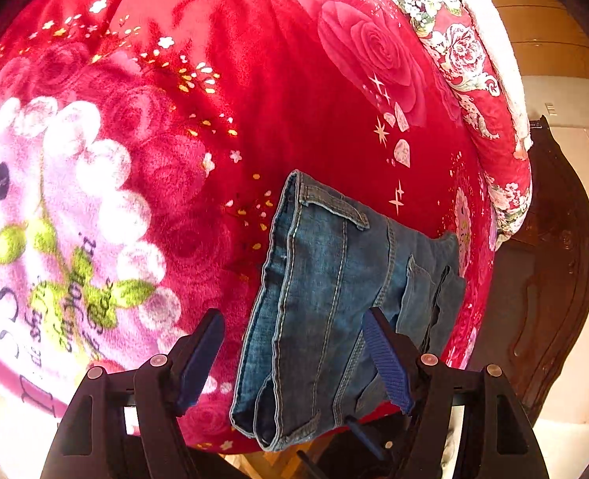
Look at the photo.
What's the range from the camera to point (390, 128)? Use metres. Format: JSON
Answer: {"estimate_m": 0.24}
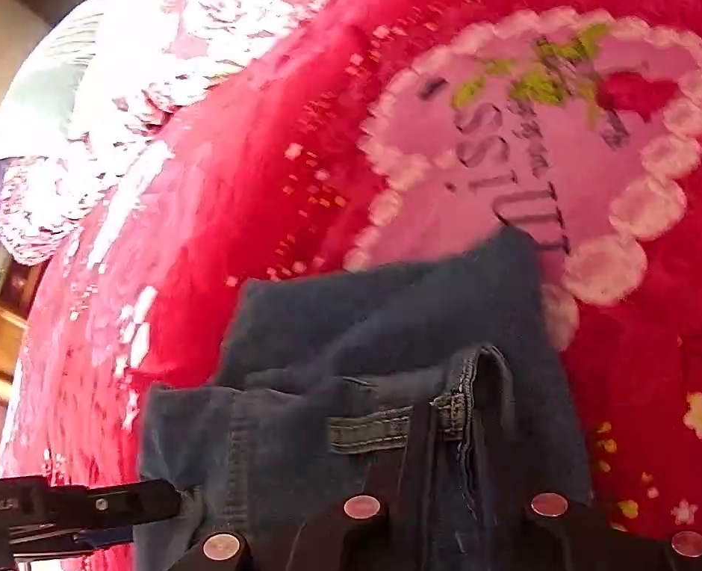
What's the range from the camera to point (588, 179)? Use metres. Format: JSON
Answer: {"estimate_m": 0.17}
